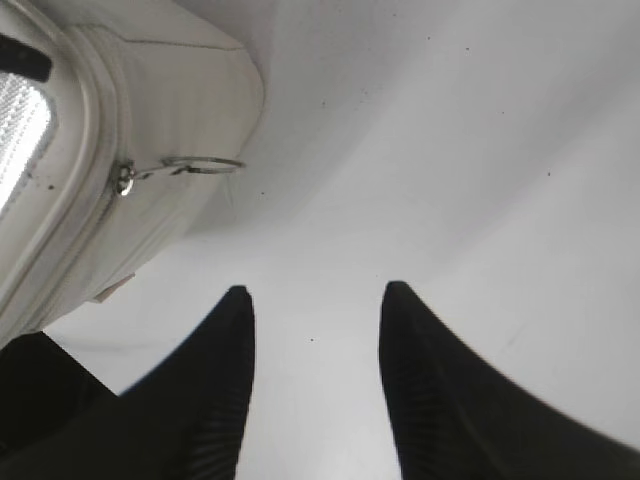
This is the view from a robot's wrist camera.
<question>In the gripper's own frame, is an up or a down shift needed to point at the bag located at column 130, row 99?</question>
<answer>up</answer>
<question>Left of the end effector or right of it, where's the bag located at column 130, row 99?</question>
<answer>left</answer>
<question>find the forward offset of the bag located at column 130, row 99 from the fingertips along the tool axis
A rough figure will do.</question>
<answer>2 inches</answer>
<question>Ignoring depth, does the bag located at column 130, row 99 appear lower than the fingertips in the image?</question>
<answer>no</answer>
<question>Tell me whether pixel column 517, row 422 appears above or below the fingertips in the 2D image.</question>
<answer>below</answer>
